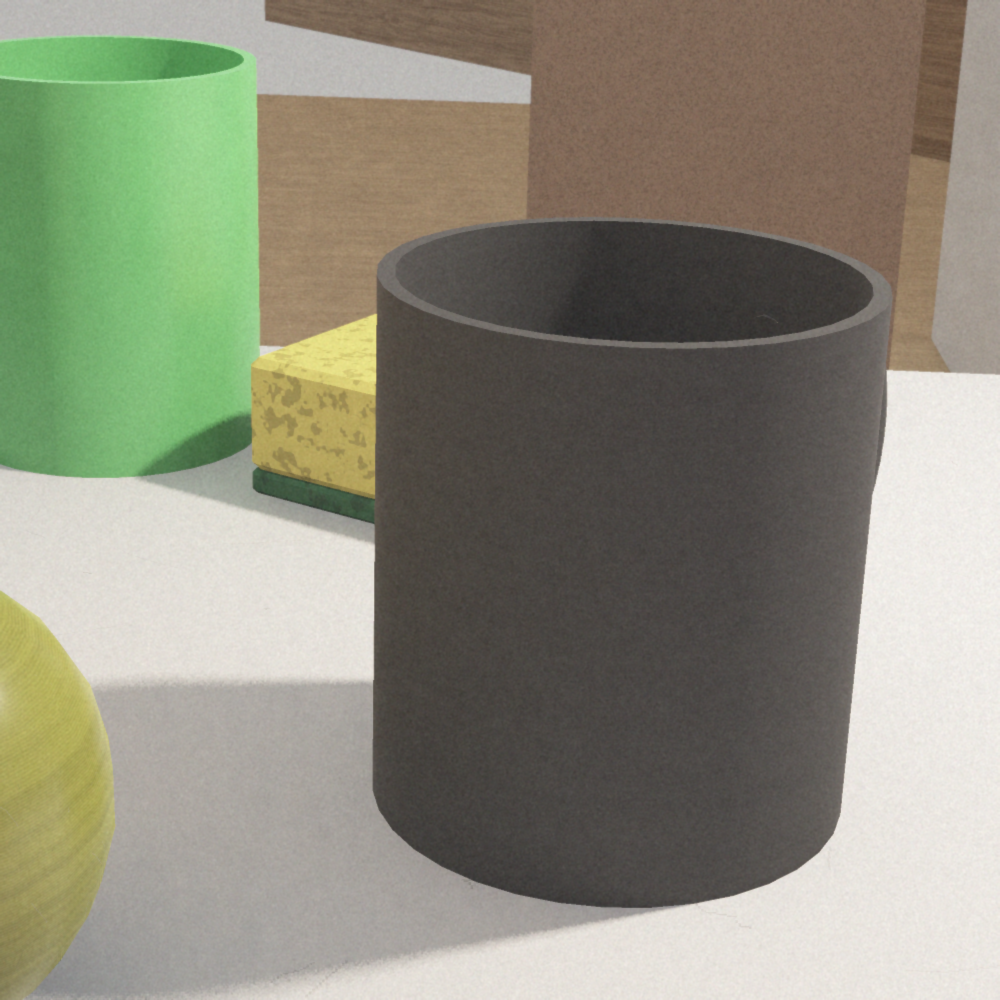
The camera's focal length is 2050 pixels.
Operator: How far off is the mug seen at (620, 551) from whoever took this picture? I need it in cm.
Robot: roughly 31.1 centimetres
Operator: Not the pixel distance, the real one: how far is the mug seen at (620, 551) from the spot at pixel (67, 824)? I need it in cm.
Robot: roughly 9.2 centimetres
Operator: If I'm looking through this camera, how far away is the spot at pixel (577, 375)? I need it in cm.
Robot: roughly 30.2 centimetres
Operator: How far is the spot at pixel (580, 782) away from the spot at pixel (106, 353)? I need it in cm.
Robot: roughly 22.2 centimetres
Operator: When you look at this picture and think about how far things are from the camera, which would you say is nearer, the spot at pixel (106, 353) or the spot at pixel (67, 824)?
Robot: the spot at pixel (67, 824)
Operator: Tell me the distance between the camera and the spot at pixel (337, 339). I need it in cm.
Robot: roughly 51.1 centimetres
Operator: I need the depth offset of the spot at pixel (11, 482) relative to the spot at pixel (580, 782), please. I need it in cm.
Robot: roughly 18.2 centimetres
